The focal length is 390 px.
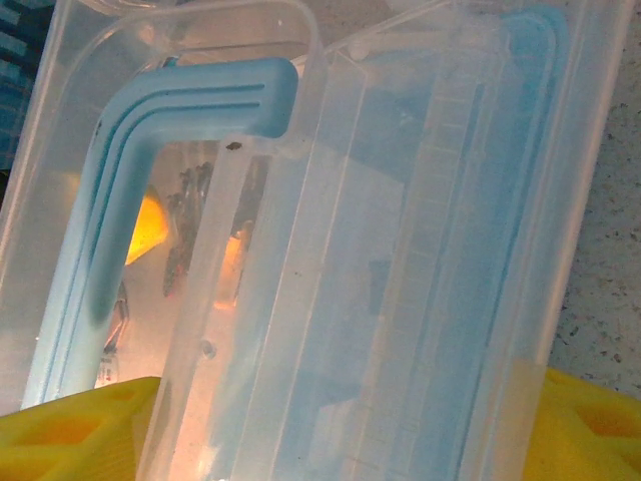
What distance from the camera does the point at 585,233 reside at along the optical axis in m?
0.175

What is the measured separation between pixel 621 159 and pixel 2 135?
0.836 metres

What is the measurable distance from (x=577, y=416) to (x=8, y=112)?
858 millimetres

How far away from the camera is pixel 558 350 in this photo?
17.3 centimetres

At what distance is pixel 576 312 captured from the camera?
17.1 cm

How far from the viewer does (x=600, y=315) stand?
0.540 ft

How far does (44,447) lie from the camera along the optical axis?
59 millimetres

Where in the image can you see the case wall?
(401,261)

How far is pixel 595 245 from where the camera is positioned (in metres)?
0.171

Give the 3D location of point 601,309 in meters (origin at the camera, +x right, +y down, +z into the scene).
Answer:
(0.119, 0.027, 0.165)

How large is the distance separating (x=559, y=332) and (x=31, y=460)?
0.190 m

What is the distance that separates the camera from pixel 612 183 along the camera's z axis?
0.172 metres

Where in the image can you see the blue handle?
[151, 140]

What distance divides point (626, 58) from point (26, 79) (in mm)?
829

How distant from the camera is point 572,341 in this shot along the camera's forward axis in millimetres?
170

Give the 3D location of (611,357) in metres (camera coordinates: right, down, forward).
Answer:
(0.118, 0.046, 0.159)
